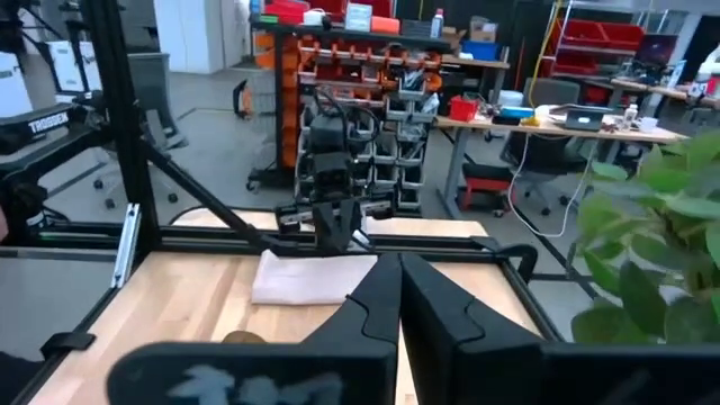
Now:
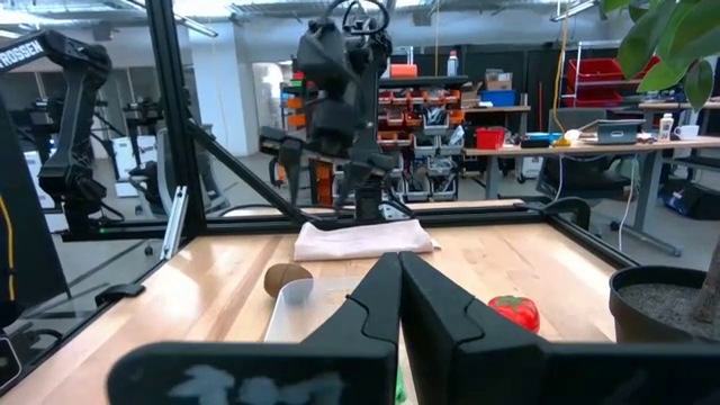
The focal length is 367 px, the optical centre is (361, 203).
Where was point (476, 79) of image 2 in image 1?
[460, 26]
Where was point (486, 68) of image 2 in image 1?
[472, 14]
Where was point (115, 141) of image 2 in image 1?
[52, 44]
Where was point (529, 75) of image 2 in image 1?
[514, 29]
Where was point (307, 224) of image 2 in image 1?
[267, 252]
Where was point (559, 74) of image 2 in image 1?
[544, 34]
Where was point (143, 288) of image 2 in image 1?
[93, 338]
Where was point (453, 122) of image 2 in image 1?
[430, 88]
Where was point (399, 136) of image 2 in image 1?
[373, 96]
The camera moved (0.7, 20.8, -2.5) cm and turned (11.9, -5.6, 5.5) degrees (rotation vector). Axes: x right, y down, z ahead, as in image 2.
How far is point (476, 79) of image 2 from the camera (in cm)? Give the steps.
Match in image 1: (460, 26)
Lens distortion: small
Without the rotation = (460, 26) rotated by (-11.9, 5.6, -5.5) degrees = (477, 99)
Shift in y = 99 - 79 = 20 px
Pixels from centre = 99 - 203 = -104 px
Depth = (focal length * move down - pixels from centre * move ahead) / shift = (367 * 20.8 - (-104) * (-2.5)) / 20 = (7633.6 - 260) / 20 = 7373.6 / 20 = 368.7 cm
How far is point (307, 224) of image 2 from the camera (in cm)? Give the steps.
Match in image 1: (267, 252)
Lens distortion: small
Without the rotation = (267, 252) rotated by (-11.9, 5.6, -5.5) degrees = (310, 339)
Shift in y = 339 - 224 = 115 px
Pixels from centre = 339 - 203 = 136 px
Depth = (focal length * move down - pixels from centre * move ahead) / shift = (367 * 20.8 - 136 * (-2.5)) / 115 = (7633.6 - (-340)) / 115 = 7973.6 / 115 = 69.3 cm
